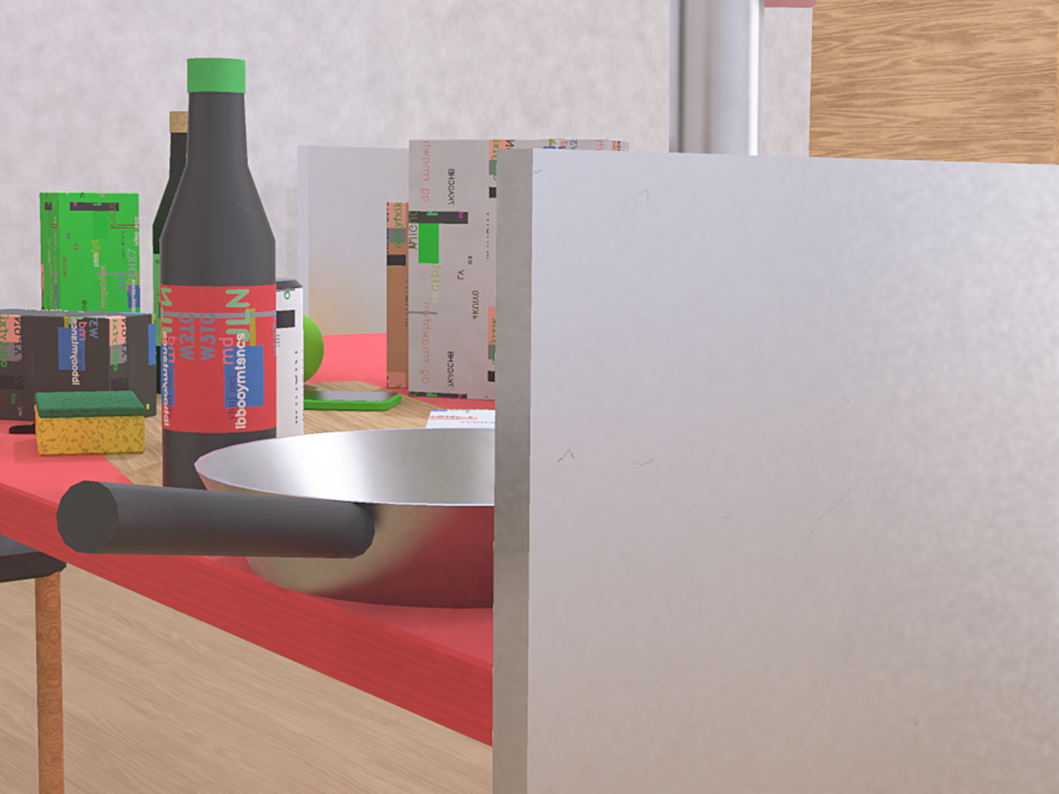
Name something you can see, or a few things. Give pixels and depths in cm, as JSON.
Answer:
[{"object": "sponge", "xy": [89, 423], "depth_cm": 112.3}]

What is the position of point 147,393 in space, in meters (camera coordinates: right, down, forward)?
(-0.280, -0.002, 1.325)

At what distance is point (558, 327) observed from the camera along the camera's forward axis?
58.2cm

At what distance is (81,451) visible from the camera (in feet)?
3.684

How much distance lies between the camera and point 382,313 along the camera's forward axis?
456.3cm

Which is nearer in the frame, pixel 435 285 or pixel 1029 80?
pixel 435 285

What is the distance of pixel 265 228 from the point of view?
36.92 inches

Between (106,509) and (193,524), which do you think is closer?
(106,509)

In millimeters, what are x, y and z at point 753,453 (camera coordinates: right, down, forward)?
(79, 20, 638)

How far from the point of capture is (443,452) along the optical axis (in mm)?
911

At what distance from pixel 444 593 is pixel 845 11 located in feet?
10.315

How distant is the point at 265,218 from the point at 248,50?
3851 mm

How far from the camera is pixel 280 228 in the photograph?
4.771 metres

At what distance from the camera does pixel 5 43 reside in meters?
4.246

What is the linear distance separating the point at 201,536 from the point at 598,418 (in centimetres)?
13.4

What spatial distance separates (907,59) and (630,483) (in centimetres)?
308.5

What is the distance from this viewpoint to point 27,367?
4.245 feet

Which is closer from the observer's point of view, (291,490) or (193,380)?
(291,490)
